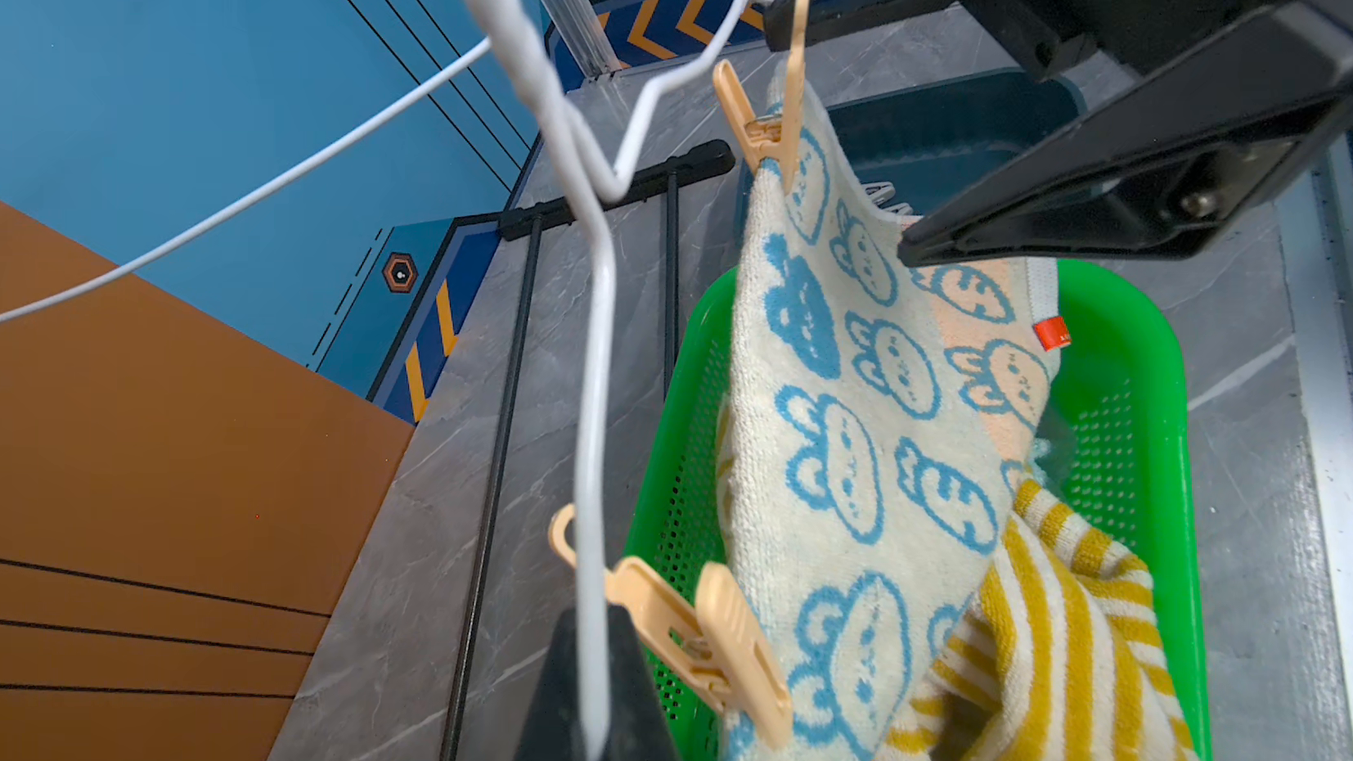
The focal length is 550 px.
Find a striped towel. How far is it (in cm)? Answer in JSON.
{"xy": [1042, 727], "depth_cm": 21.1}
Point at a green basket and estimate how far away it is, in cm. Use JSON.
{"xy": [1118, 393], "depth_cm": 29.9}
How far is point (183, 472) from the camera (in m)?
0.47
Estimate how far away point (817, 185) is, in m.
0.23
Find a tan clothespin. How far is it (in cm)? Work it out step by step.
Position in the image: (709, 642)
Endpoints: (662, 577), (791, 733)
Size in the image = √((791 − 662)² + (733 − 577)²) = 202 px
True size ≈ 4.7 cm
Depth = focal length × true size / size in the image = 550 × 4.7 / 202 = 12.8 cm
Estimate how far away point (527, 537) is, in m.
0.52
